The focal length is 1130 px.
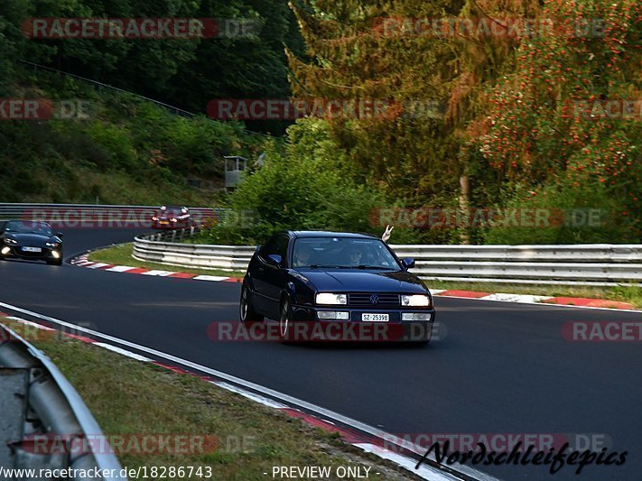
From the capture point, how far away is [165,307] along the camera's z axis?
60.3ft

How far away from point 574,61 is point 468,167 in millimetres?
9421

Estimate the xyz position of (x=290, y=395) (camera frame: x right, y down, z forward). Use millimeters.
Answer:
(-270, 1367, 9961)

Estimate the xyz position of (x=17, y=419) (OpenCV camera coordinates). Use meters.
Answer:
(-1.29, 0.76, 4.81)

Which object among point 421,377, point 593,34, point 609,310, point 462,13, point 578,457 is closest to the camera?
point 578,457

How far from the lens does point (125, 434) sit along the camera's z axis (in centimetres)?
738

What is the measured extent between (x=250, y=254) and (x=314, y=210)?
5.05 meters

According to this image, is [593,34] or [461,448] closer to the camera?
[461,448]

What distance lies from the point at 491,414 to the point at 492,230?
19.5m

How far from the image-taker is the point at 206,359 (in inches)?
487

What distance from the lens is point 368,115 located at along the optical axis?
36624 mm

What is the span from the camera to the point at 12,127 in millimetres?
66820

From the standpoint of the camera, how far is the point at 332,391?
10.2 m

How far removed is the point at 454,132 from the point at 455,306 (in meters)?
14.7

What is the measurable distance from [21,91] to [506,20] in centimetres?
4887

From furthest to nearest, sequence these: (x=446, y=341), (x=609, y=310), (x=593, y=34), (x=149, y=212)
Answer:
(x=149, y=212)
(x=593, y=34)
(x=609, y=310)
(x=446, y=341)

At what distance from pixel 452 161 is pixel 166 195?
43.4 metres

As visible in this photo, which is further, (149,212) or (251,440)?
(149,212)

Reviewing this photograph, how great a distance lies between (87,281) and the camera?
78.1ft

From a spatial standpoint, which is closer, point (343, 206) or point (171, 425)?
point (171, 425)

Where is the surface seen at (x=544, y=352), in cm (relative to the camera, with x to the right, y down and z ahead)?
(256, 128, 1297)

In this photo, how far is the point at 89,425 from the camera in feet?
13.3

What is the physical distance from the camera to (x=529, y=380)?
35.4 ft
